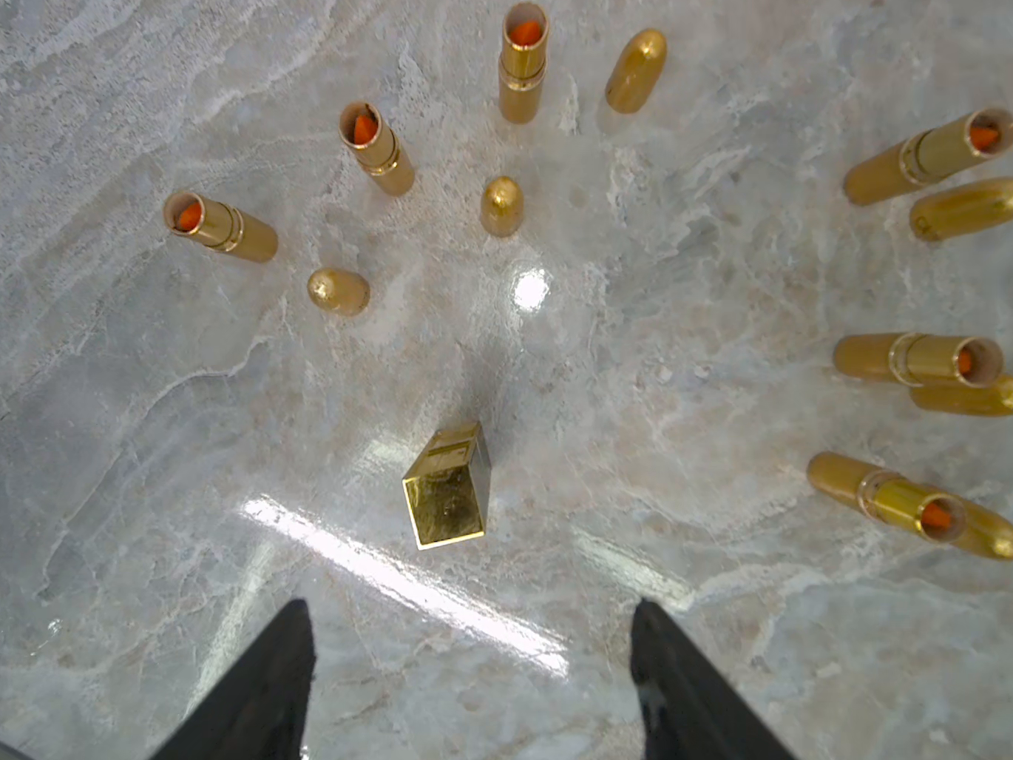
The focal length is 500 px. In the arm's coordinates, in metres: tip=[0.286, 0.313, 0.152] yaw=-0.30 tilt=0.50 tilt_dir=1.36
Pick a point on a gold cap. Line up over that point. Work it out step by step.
Gold cap: at (645, 52)
Where the gripper would land: (492, 515)
Gap right in the image: about 0.058 m
Gap up in the image: about 0.160 m
Image right, in the arm's axes = (cos(yaw), sin(yaw)) = (cos(-0.30), sin(-0.30)) = (0.955, -0.296)
Image up, in the arm's axes = (-sin(yaw), cos(yaw)) = (0.296, 0.955)
Move = gap right * image right + gap up * image up = 0.058 * (0.955, -0.296) + 0.160 * (0.296, 0.955) = (0.103, 0.136) m
Goal = tip + move = (0.286, 0.313) + (0.103, 0.136) = (0.389, 0.449) m
Distance to move = sqrt(0.103^2 + 0.136^2) = 0.171 m
Already lined up (within 0.02 m)? 0.171 >= 0.02, so no
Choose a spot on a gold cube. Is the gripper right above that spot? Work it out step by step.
Gold cube: at (447, 478)
Where the gripper would land: (492, 515)
Gap right in the image: about -0.015 m
Gap up in the image: about 0.012 m
Image right, in the arm's axes = (cos(yaw), sin(yaw)) = (cos(-0.30), sin(-0.30)) = (0.955, -0.296)
Image up, in the arm's axes = (-sin(yaw), cos(yaw)) = (0.296, 0.955)
Move = gap right * image right + gap up * image up = -0.015 * (0.955, -0.296) + 0.012 * (0.296, 0.955) = (-0.011, 0.016) m
Goal = tip + move = (0.286, 0.313) + (-0.011, 0.016) = (0.275, 0.329) m
Distance to move = sqrt((-0.011)^2 + 0.016^2) = 0.019 m
Lined up (within 0.02 m)? 0.019 < 0.02, so yes
